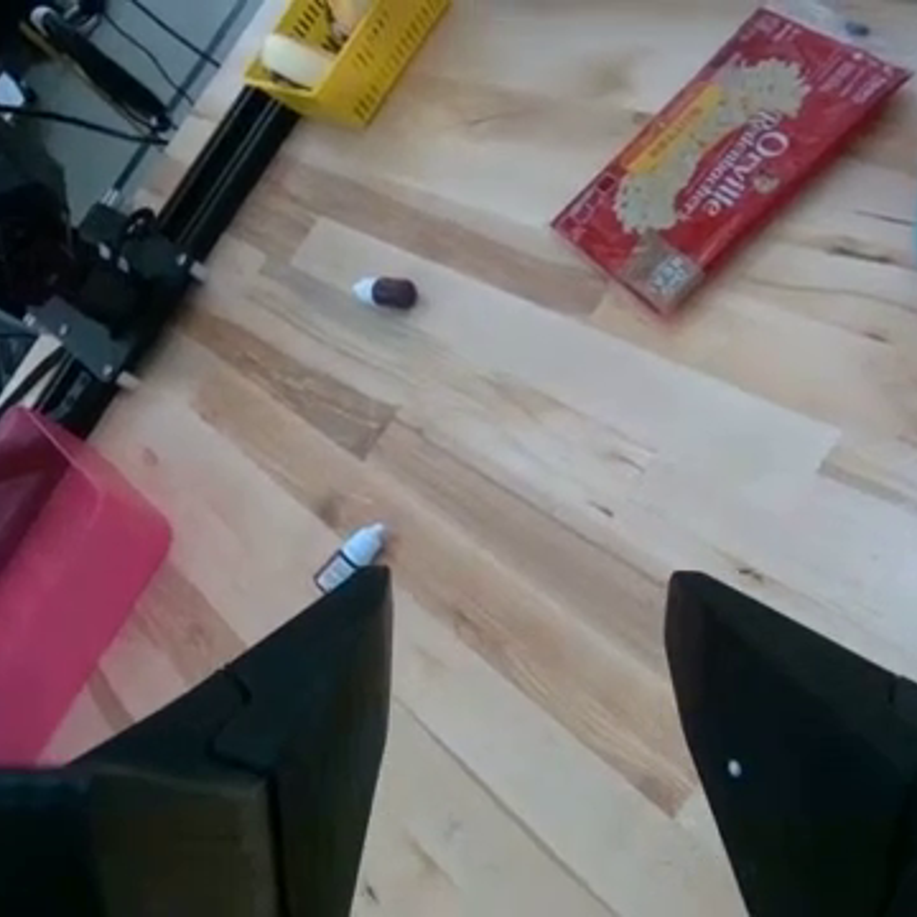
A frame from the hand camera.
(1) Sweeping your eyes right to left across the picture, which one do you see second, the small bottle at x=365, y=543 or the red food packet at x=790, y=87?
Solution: The small bottle
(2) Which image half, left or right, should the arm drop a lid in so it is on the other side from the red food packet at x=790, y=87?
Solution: Left
